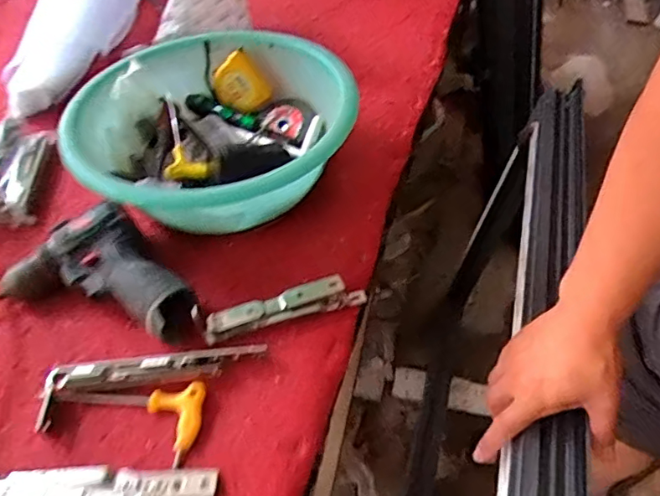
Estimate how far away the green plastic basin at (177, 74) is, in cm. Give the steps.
Endpoints: (57, 125), (354, 123)
Real size ≈ 33.8 cm
Size in pixels = √((354 - 57)² + (125 - 123)²) = 297 px
Focal length ≈ 520 px
Distance from the camera = focal length · real size / size in pixels = 520 · 33.8 / 297 = 59.2 cm
